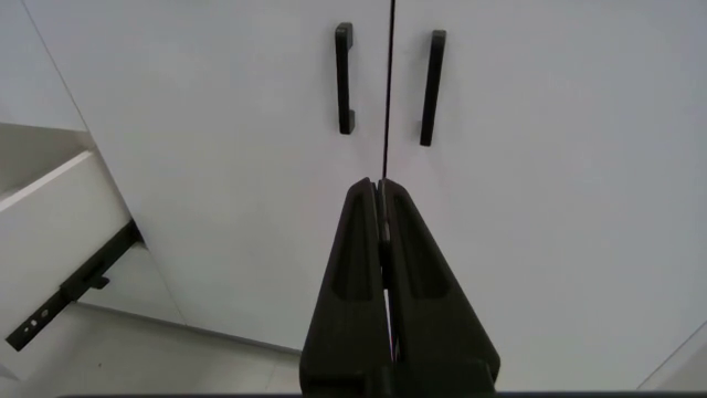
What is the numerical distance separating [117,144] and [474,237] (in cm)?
46.8

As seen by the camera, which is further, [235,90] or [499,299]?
[499,299]

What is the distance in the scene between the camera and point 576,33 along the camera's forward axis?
0.912 ft

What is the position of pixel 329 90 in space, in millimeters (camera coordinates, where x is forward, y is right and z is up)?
(353, -18, 110)

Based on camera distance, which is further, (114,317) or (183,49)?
(114,317)

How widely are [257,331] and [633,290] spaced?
0.58 m

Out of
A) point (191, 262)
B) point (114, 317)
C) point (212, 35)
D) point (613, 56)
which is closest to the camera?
point (613, 56)

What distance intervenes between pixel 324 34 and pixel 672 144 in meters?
0.32

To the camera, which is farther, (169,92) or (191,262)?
(191,262)

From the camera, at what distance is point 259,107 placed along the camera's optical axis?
0.38 metres

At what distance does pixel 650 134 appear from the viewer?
31.1 cm

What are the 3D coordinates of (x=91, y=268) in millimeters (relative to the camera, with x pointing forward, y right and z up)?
(513, -367, -94)

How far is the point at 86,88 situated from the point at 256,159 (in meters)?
0.22

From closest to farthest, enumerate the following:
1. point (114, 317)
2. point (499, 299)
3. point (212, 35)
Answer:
1. point (212, 35)
2. point (499, 299)
3. point (114, 317)

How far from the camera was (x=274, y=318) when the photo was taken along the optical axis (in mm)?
633

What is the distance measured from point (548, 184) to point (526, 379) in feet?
1.22

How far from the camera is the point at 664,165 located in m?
0.32

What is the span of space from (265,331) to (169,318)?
0.23 m

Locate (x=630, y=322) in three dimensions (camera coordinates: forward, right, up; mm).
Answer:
(446, 355, -150)

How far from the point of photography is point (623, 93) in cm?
29.6

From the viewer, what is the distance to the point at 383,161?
1.278ft

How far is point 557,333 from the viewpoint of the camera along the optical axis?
1.599 feet

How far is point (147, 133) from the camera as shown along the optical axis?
0.45 m
